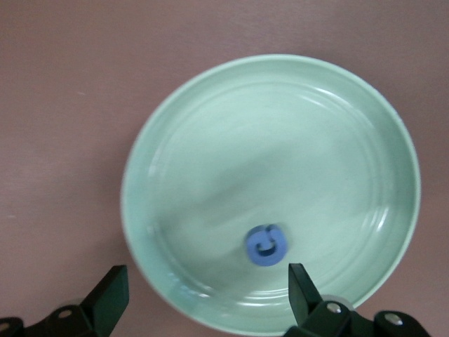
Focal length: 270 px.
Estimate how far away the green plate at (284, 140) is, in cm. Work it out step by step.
Actual size ~ 19.5 cm
Edge pixels: (128, 244), (410, 140)
Size in the image = sqrt((410 - 128)**2 + (244 - 140)**2) = 301 px
Depth = focal length * actual size / size in the image = 270 * 19.5 / 301 = 17.5 cm
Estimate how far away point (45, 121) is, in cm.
18.8
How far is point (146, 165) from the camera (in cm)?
18.1
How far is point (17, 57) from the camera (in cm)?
17.8
